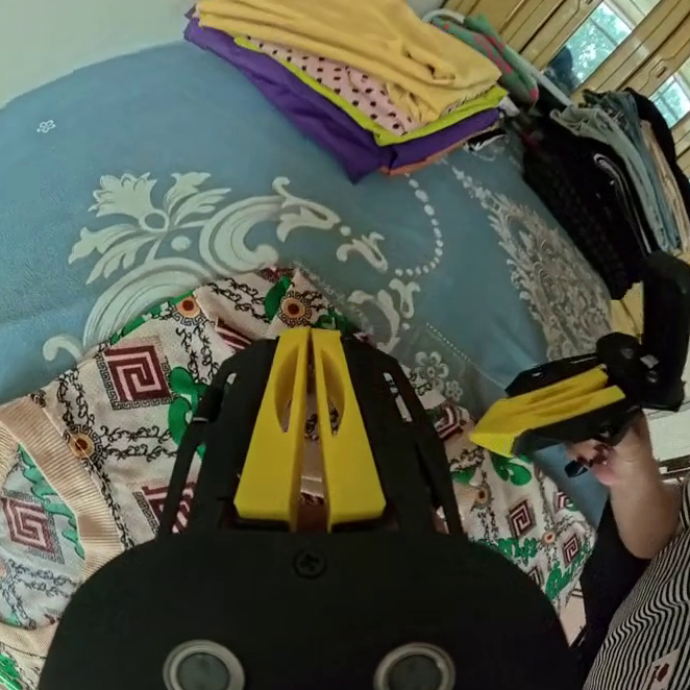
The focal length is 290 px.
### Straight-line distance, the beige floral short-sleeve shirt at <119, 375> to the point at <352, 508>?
Straight-line distance, the beige floral short-sleeve shirt at <119, 375> to the point at <352, 508>: 15.2 cm.

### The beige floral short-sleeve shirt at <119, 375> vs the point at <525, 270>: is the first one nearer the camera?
yes

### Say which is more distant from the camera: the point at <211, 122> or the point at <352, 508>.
Ranking the point at <211, 122> and the point at <352, 508> by depth, the farther comes out as the point at <211, 122>.

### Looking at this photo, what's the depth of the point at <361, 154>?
The camera sees the point at <361, 154> at a depth of 25.2 cm.

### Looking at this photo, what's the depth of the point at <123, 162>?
The camera is separated from the point at <123, 162> by 17.2 cm.

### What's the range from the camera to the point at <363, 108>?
The point at <363, 108> sits 21.7 cm from the camera.

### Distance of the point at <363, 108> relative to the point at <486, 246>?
Measured point to point, the point at <486, 246> and the point at <363, 108> are 21.7 cm apart.

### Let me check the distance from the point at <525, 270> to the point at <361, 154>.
The segment joining the point at <525, 270> and the point at <361, 154> has a length of 27.2 cm.

